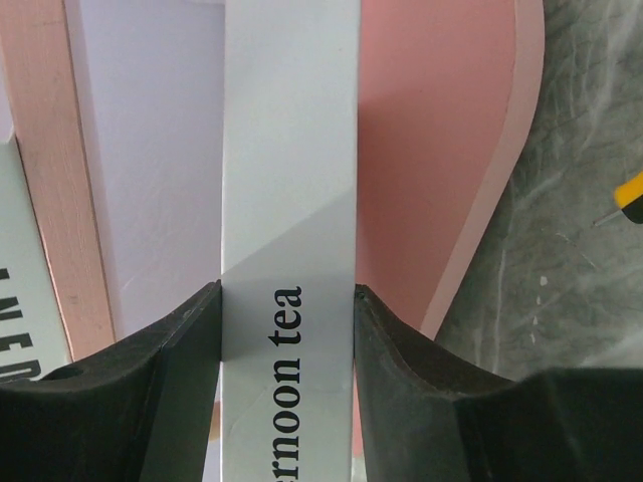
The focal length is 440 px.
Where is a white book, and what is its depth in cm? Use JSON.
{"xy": [292, 39], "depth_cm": 13.6}
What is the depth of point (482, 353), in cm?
23.7
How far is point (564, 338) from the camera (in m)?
0.19
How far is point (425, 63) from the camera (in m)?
0.21
